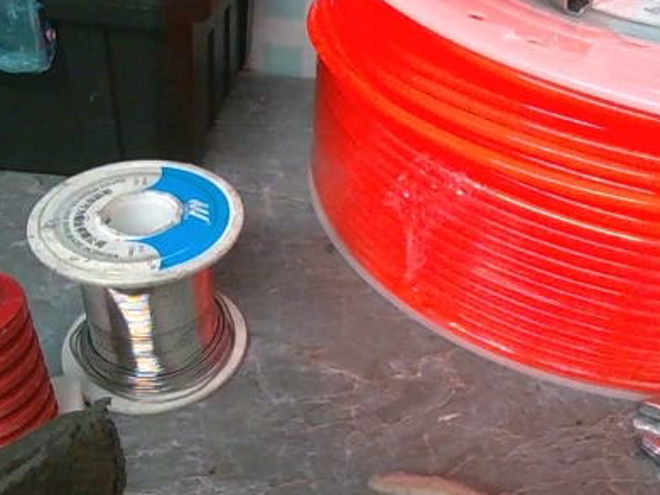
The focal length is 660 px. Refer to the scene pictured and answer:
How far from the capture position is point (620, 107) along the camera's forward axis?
0.601 ft

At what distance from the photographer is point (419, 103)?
22.5 cm

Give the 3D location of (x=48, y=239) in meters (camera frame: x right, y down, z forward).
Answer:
(-0.084, -0.003, 0.207)

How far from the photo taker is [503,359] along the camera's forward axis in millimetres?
255

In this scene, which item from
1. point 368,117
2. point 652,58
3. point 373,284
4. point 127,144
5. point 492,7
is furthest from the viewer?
point 127,144

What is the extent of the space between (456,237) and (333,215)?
0.082 m

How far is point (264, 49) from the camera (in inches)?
18.95

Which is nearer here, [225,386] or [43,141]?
[225,386]

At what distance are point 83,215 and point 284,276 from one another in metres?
0.097

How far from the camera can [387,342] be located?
26.4cm

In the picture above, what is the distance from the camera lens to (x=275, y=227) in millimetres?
320

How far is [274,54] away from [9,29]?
238mm

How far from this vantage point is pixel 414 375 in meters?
0.252

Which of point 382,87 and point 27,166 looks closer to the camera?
point 382,87

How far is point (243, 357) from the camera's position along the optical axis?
25.5 centimetres

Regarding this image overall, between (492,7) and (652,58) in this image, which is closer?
(652,58)

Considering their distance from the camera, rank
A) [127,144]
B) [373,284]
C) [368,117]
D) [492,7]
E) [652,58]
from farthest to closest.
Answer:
1. [127,144]
2. [373,284]
3. [368,117]
4. [492,7]
5. [652,58]

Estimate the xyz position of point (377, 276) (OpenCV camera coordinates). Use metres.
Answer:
(0.021, 0.012, 0.284)

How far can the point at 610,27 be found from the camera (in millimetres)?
231

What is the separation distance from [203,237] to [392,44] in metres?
0.094

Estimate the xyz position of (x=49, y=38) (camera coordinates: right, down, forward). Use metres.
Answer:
(-0.113, -0.085, 0.275)

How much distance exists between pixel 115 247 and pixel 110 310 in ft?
0.066

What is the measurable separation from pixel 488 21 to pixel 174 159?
0.174m
